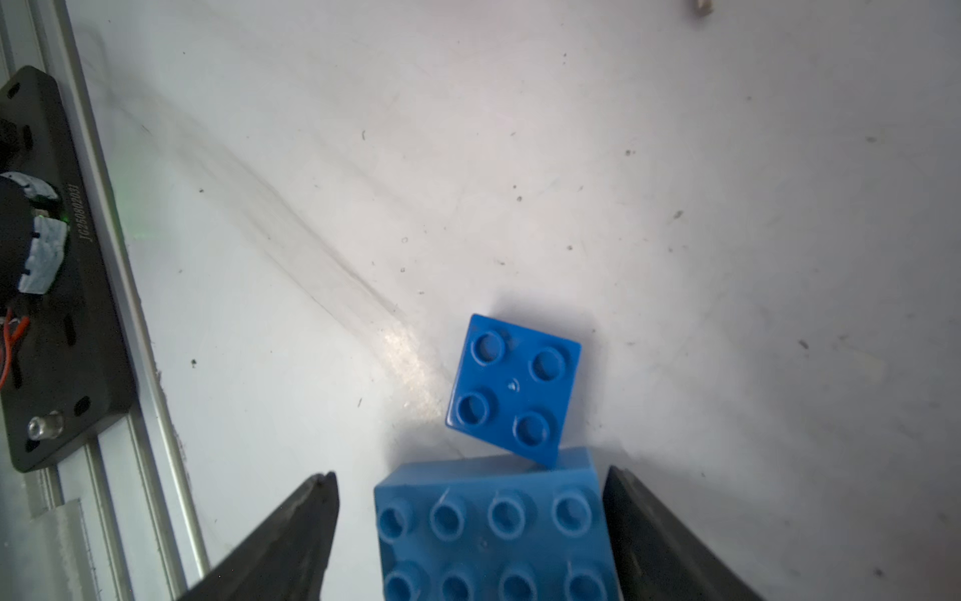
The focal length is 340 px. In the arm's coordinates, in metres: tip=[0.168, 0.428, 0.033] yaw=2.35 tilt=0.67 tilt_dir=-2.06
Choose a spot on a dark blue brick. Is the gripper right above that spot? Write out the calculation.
Dark blue brick: pixel (513, 388)
Where the gripper would land: (469, 493)
Error right in the picture: about 0.013 m
Error up in the picture: about 0.028 m
Picture right, in the arm's axes = (cos(yaw), sin(yaw)) = (cos(2.35), sin(2.35)) = (-0.703, 0.711)
Picture up, in the arm's axes = (-sin(yaw), cos(yaw)) = (-0.711, -0.703)
Move = error right * picture right + error up * picture up = 0.013 * (-0.703, 0.711) + 0.028 * (-0.711, -0.703) = (-0.029, -0.010) m
New position = tip + move = (0.168, 0.428) + (-0.029, -0.010) = (0.139, 0.418) m
Length of the move = sqrt((-0.029)^2 + (-0.010)^2) = 0.031 m
Lined up (within 0.02 m)? 0.031 >= 0.02, so no
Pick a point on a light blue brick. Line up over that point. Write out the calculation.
Light blue brick: pixel (493, 525)
Where the gripper would land: (469, 493)
Error right in the picture: about 0.009 m
Error up in the picture: about -0.002 m
Picture right, in the arm's axes = (cos(yaw), sin(yaw)) = (cos(2.35), sin(2.35)) = (-0.703, 0.711)
Picture up, in the arm's axes = (-sin(yaw), cos(yaw)) = (-0.711, -0.703)
Move = error right * picture right + error up * picture up = 0.009 * (-0.703, 0.711) + (-0.002) * (-0.711, -0.703) = (-0.005, 0.008) m
New position = tip + move = (0.168, 0.428) + (-0.005, 0.008) = (0.163, 0.436) m
Length of the move = sqrt((-0.005)^2 + 0.008^2) = 0.009 m
Lined up already (within 0.02 m)? 0.009 < 0.02, so yes
